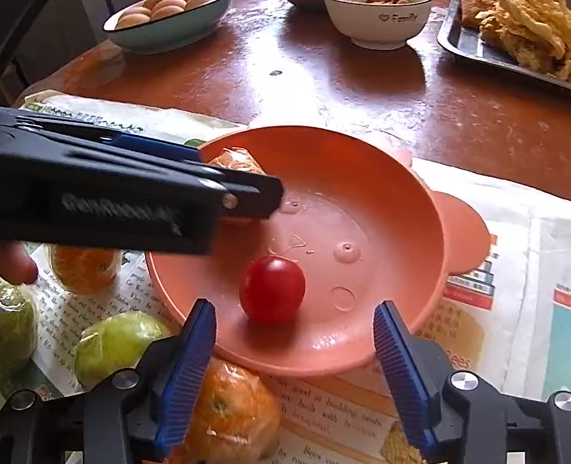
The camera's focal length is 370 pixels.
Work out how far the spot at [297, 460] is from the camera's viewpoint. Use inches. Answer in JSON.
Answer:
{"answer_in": 4.9}
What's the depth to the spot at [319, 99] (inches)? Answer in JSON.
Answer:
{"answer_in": 11.1}
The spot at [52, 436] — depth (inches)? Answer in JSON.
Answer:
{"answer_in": 2.5}
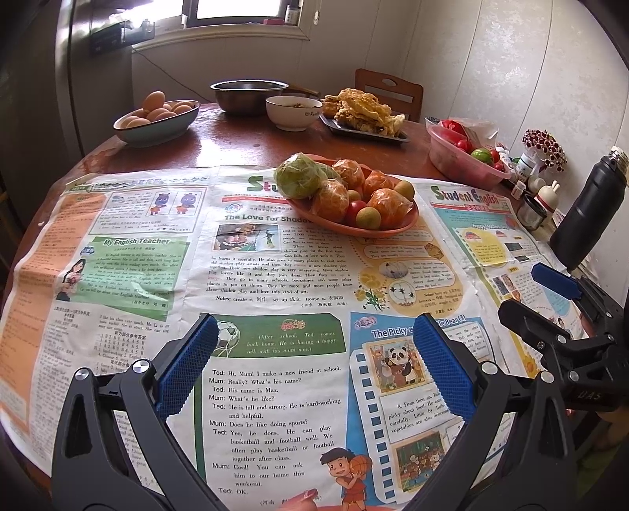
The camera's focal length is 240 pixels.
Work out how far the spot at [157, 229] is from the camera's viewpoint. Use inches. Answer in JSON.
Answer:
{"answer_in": 8.2}
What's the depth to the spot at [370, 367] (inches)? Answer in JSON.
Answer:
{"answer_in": 6.1}
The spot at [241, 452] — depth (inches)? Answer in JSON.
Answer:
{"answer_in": 4.0}
